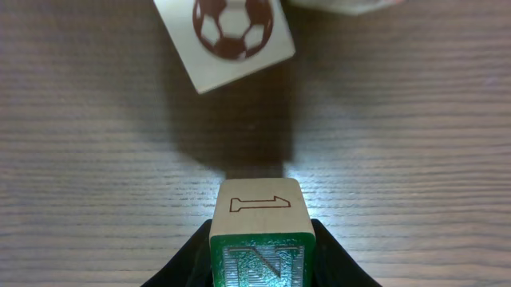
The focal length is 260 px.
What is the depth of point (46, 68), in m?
0.099
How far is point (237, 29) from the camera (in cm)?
6.9
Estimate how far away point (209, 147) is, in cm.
11.3
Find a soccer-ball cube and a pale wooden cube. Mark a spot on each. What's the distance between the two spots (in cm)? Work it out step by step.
Soccer-ball cube: pixel (233, 22), depth ~ 6.8 cm
Pale wooden cube: pixel (261, 234), depth ~ 7.1 cm
Gap across the image ~ 5.7 cm
Depth gap = 7.1 - 6.8 = 0.3 cm
Total distance = sqrt(gap across the image**2 + depth gap**2) = sqrt(5.7**2 + 0.3**2) = 5.7 cm
